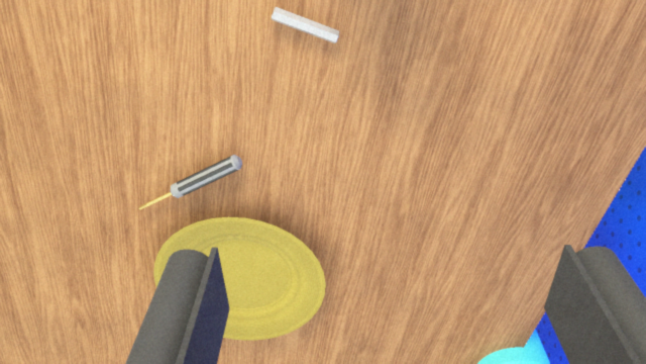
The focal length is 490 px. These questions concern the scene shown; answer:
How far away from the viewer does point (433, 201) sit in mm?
445

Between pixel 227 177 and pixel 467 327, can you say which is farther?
pixel 467 327

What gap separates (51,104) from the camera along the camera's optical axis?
0.398 metres

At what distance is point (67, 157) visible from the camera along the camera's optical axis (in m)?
0.426

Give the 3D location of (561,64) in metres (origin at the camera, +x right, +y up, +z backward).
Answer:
(0.182, 0.090, -0.371)

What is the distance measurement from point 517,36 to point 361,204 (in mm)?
190

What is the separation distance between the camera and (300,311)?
511 mm

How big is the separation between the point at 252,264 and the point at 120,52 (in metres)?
0.231

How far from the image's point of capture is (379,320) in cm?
53.6

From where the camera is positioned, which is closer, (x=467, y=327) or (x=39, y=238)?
(x=39, y=238)

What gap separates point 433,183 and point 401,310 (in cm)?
16.7

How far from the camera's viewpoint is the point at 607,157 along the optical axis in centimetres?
41.6

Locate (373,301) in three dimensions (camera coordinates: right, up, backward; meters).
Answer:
(0.055, -0.128, -0.520)

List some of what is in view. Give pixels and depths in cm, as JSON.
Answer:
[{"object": "plate", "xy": [255, 274], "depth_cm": 49.5}, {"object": "screwdriver", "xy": [201, 179], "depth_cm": 41.9}]

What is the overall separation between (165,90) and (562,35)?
0.307m

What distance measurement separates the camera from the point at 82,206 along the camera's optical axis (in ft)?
1.496

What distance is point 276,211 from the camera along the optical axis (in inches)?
17.92

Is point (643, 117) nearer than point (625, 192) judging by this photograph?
Yes
